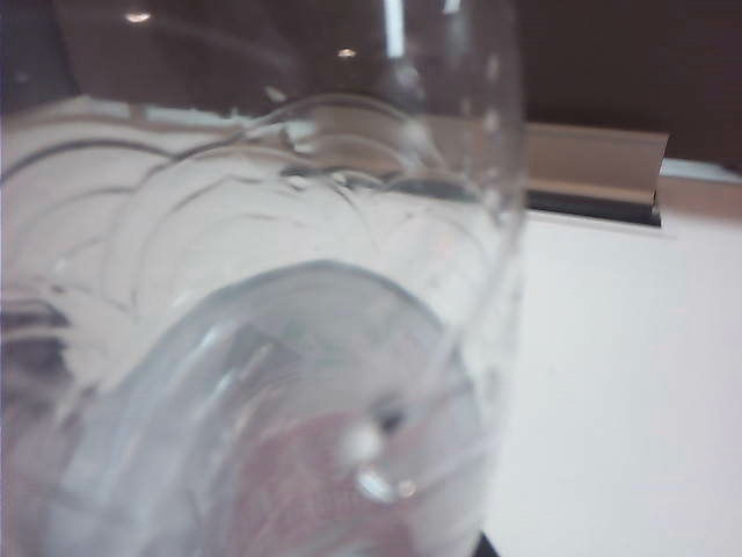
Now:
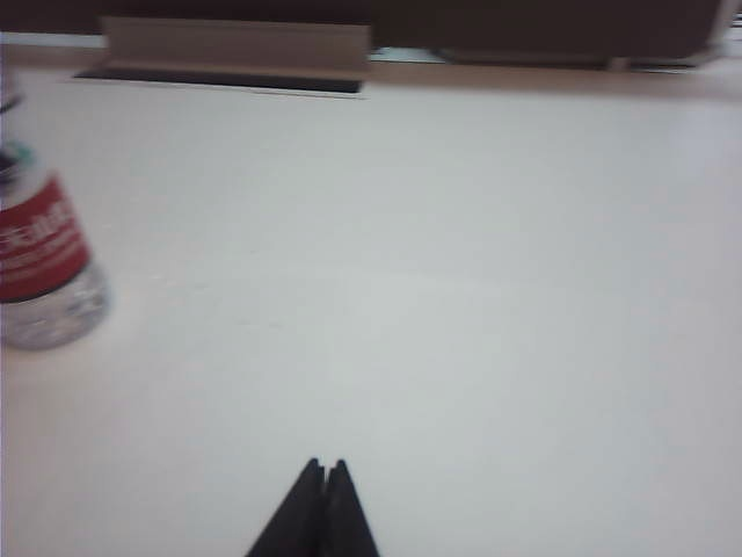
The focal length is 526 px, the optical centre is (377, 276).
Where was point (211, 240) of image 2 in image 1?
out of view
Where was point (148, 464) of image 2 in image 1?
out of view
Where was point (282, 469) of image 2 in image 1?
out of view
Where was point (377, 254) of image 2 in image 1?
out of view
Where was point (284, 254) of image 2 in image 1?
out of view
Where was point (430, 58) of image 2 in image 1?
[724, 177]
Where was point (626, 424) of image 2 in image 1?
out of view
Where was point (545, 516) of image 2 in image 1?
out of view
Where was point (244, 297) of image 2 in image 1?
out of view
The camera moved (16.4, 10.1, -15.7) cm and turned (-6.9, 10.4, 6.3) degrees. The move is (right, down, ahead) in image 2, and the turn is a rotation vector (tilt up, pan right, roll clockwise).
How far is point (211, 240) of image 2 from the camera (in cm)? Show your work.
Match in image 1: out of view, so can't triangulate
Depth: about 37.6 cm
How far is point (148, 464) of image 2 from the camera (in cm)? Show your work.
Match in image 1: out of view, so can't triangulate
Depth: about 23.3 cm
